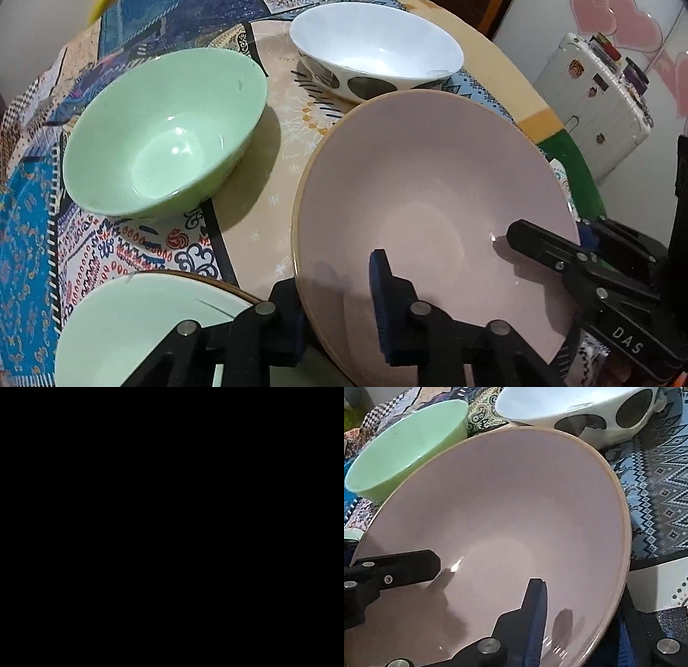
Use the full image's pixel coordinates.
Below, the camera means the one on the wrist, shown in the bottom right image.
closer to camera: the surface at 670,544 or the surface at 674,415?
=> The surface at 670,544
Can you tell how far the surface at 602,478 is from the camera? [inches]
=> About 4.8 inches
What's the distance to the surface at 646,657 from the camera position? [inches]
=> About 2.8 inches
Compute the depth difference, the surface at 455,391 minus the surface at 527,447. [inches]
=> About 12.5 inches
I'd like the distance from the camera to the surface at 673,523. [inches]
=> About 5.3 inches
what's the real distance the surface at 673,523 to the surface at 527,447
[inches]
=> About 3.5 inches
